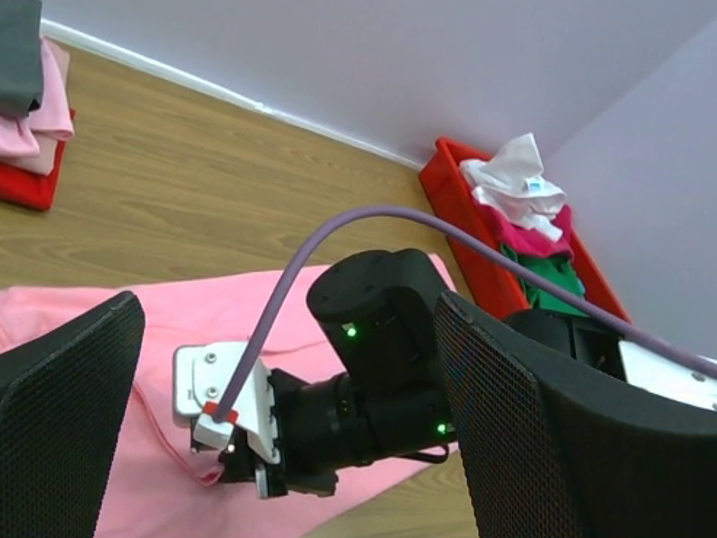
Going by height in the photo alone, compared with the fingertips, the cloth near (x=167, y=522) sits lower.
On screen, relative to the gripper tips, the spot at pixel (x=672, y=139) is higher.
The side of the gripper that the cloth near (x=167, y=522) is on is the left.
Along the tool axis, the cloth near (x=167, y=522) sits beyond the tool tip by 2 cm.
